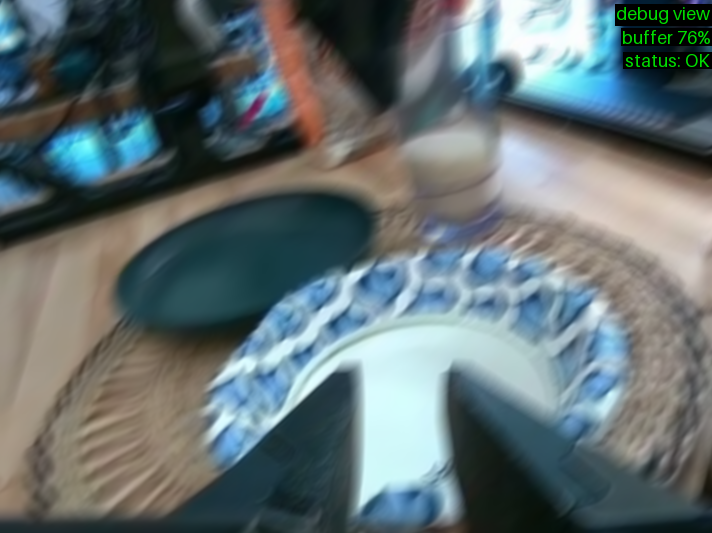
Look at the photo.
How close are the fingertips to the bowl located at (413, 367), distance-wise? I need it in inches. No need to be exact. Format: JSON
{"answer_in": 8}
